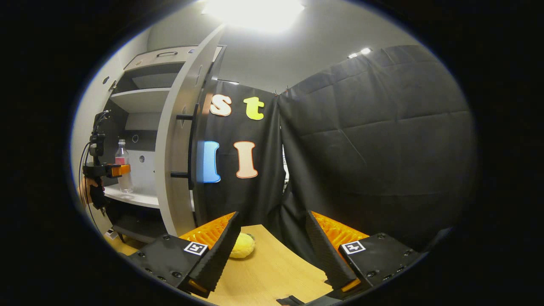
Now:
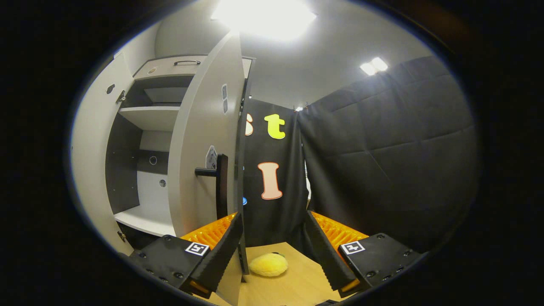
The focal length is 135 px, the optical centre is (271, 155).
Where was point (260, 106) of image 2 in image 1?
[241, 90]
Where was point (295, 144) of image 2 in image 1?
[273, 125]
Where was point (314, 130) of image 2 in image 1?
[291, 111]
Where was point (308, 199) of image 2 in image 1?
[286, 181]
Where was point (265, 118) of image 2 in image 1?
[244, 100]
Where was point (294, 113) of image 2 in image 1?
[275, 96]
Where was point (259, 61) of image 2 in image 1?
[245, 49]
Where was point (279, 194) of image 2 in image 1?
[255, 173]
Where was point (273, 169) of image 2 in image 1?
[249, 149]
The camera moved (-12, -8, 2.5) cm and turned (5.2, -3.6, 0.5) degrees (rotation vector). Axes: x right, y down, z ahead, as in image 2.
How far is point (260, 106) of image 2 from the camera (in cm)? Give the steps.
Match in image 1: (241, 90)
Lens distortion: too large to triangulate
Depth: about 111.7 cm
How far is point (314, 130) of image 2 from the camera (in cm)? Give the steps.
Match in image 1: (291, 111)
Lens distortion: too large to triangulate
Depth: about 103.1 cm
